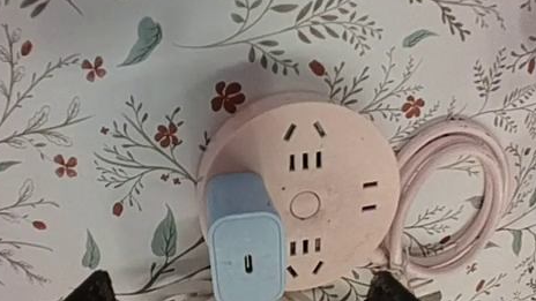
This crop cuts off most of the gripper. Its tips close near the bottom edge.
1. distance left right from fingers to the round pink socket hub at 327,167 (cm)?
Just about 4 cm to the right.
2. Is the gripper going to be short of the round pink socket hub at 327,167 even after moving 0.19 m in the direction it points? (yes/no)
No.
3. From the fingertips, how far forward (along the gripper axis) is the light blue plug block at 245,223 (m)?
The light blue plug block at 245,223 is 0.04 m ahead.
